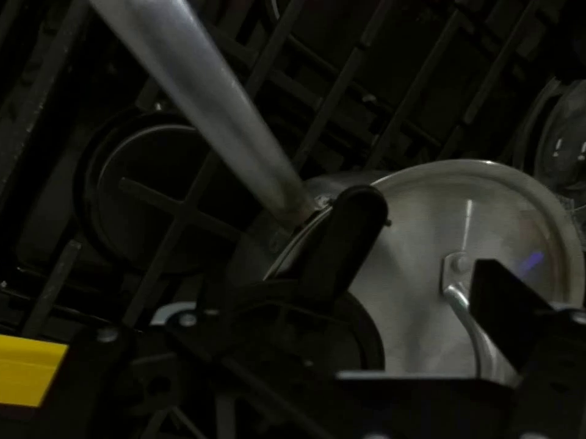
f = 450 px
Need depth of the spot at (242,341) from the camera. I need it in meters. Roughly 0.098 m.
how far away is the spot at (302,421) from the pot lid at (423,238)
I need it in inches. Roughly 6.3 in.
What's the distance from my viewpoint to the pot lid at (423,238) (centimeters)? Roughly 21.9 cm.
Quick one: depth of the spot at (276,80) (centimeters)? Roughly 28.2 cm.
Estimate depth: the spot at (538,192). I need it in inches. Roughly 9.1 in.
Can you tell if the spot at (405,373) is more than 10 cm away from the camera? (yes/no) Yes.
